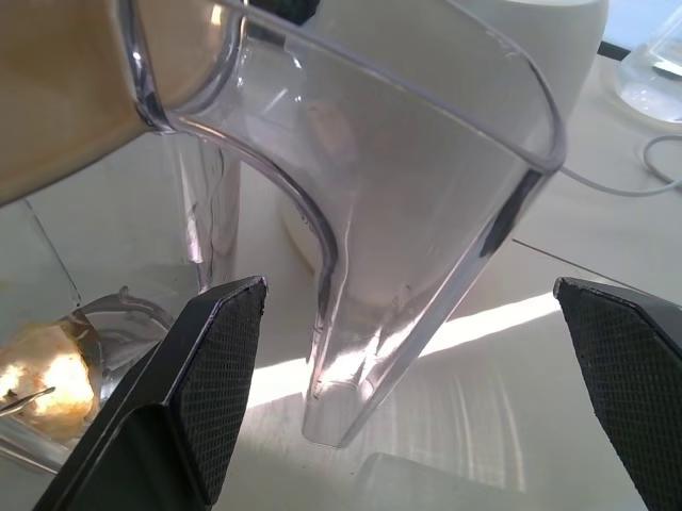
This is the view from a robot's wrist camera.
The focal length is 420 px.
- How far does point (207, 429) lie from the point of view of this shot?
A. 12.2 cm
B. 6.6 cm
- B
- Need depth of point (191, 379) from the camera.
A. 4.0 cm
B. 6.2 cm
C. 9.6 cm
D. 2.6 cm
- B
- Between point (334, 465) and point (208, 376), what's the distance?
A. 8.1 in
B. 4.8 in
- B
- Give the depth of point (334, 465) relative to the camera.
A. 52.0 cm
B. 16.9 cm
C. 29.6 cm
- B
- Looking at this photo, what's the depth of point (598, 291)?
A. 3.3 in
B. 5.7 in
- A
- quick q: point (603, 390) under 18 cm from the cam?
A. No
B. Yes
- B
